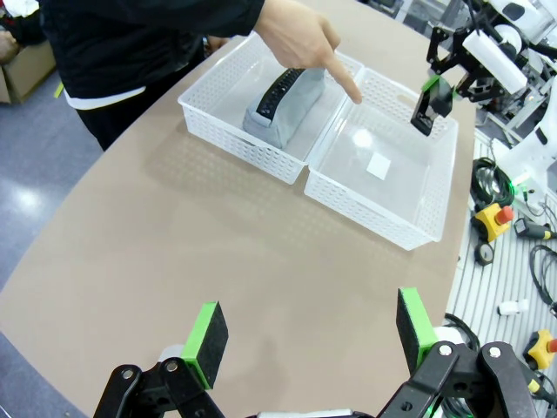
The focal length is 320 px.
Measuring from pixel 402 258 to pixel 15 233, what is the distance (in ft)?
5.479

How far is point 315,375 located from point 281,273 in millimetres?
145

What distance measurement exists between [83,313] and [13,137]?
5.978 feet

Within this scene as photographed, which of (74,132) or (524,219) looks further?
(74,132)

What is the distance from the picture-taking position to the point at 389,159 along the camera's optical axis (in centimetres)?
55.0

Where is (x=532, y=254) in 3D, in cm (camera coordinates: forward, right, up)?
(69.7, 72.7, -11.8)

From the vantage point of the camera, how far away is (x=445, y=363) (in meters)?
0.080

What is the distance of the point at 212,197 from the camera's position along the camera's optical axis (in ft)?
1.487

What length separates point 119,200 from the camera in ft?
1.386

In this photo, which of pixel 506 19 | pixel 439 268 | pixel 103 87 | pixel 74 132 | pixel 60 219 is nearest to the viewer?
pixel 506 19

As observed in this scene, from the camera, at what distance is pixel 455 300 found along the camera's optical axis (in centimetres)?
60.7

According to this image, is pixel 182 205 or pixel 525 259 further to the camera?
pixel 525 259

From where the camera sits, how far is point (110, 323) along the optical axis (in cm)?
34.9

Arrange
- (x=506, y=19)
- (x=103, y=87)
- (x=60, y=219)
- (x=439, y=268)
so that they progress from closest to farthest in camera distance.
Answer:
1. (x=506, y=19)
2. (x=60, y=219)
3. (x=439, y=268)
4. (x=103, y=87)

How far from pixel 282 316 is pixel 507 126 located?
9.336 ft

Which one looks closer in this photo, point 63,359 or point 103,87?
point 63,359

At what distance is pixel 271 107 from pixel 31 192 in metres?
1.531

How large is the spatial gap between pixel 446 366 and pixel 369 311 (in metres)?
0.362

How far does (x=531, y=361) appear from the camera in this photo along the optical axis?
53.2cm

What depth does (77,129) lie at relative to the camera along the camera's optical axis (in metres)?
1.486

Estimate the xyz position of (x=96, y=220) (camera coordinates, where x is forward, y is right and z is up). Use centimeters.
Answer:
(40.3, -26.5, -1.0)

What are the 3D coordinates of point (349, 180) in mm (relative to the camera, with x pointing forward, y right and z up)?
(510, 115, 54)

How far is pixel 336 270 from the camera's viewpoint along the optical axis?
1.444ft
